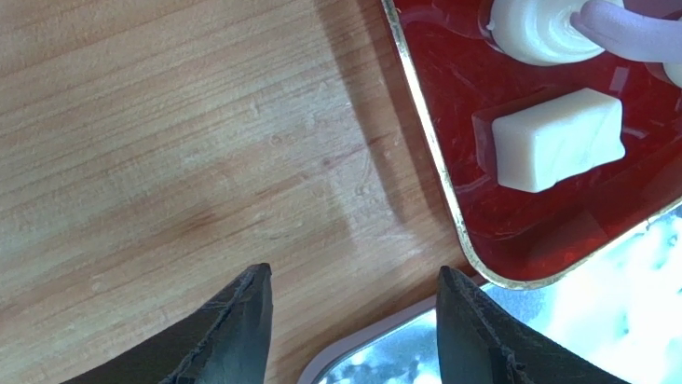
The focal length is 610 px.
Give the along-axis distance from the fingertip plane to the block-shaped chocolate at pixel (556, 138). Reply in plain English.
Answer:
Something like 4.1 cm.
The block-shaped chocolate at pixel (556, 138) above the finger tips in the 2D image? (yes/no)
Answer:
Yes.
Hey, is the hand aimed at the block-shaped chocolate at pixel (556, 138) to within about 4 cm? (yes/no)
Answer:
no
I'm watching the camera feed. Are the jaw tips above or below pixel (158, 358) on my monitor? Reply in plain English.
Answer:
In the picture, the jaw tips are above pixel (158, 358).
